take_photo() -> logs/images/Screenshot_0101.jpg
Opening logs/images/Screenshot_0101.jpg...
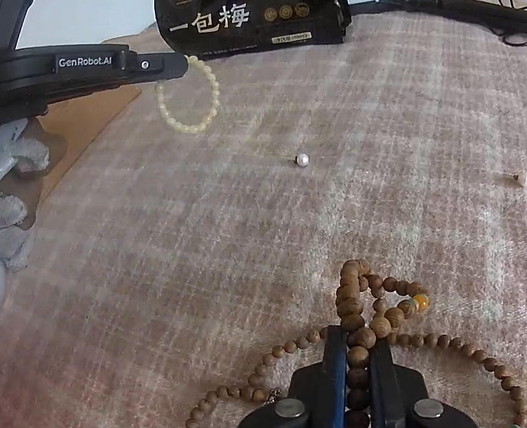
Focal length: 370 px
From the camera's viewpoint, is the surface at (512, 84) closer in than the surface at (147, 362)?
No.
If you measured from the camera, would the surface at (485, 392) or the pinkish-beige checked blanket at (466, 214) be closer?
surface at (485, 392)
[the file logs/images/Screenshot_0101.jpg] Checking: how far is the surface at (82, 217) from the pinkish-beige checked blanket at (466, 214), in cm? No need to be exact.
31
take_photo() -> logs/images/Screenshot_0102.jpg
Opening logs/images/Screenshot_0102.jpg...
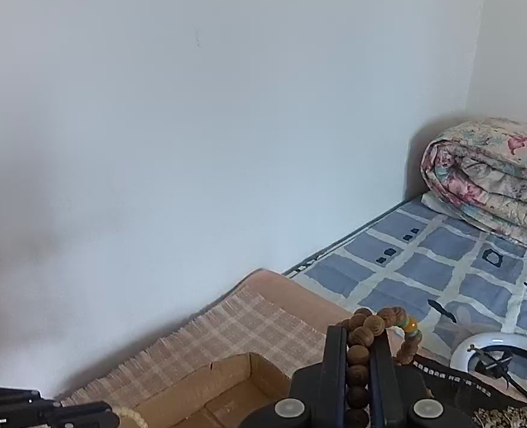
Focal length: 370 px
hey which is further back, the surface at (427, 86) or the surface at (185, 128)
surface at (427, 86)
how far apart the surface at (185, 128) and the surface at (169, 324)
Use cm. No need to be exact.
31
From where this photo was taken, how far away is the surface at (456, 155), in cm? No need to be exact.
97
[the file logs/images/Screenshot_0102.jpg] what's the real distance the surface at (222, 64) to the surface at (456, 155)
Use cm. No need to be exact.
79
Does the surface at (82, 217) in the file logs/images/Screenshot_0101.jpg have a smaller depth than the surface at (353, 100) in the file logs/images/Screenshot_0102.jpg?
Yes.
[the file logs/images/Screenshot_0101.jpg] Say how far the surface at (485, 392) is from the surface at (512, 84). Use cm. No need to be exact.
26
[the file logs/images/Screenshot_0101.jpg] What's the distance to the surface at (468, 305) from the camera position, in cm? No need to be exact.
15
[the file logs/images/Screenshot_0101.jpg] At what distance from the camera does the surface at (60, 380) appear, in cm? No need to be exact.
21
